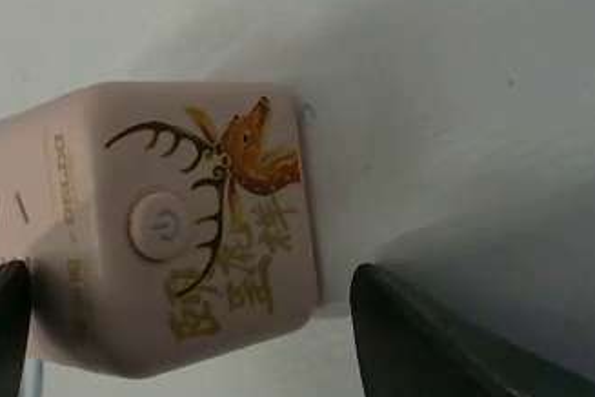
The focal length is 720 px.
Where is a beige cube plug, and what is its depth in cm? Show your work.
Pixel: (151, 201)
Endpoints: (130, 83), (163, 370)
Span in the image = sqrt((163 - 130)^2 + (370 - 83)^2) = 289 px
Real span ≈ 5.2 cm
Depth = focal length * real span / span in the image = 720 * 5.2 / 289 = 13.0 cm
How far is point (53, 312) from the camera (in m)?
0.14
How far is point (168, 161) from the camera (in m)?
0.13
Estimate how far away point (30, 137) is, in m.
0.14
